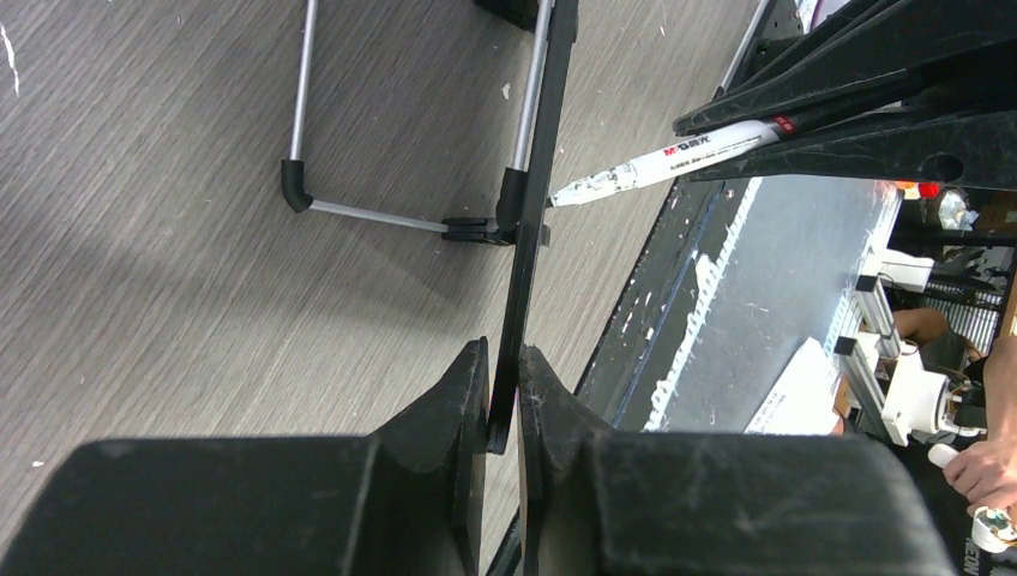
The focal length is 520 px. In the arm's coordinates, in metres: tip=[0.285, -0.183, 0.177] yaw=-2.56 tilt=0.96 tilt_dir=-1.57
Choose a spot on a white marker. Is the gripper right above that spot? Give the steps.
White marker: pixel (715, 147)
Where the gripper would land: (311, 295)
Offset right in the image ≈ 0.071 m
Offset up in the image ≈ 0.062 m
Image right, in the arm's axes = (cos(yaw), sin(yaw)) = (cos(-2.56), sin(-2.56)) = (-0.836, -0.549)
Image up, in the arm's axes = (-sin(yaw), cos(yaw)) = (0.549, -0.836)
Move = offset right × image right + offset up × image up = 0.071 × (-0.836, -0.549) + 0.062 × (0.549, -0.836) = (-0.025, -0.091) m
Target = tip + move = (0.285, -0.183) + (-0.025, -0.091) = (0.260, -0.274) m
Distance to move = √((-0.025)² + (-0.091)²) = 0.094 m
Lined up (within 0.02 m)? 0.094 ≥ 0.02, so no
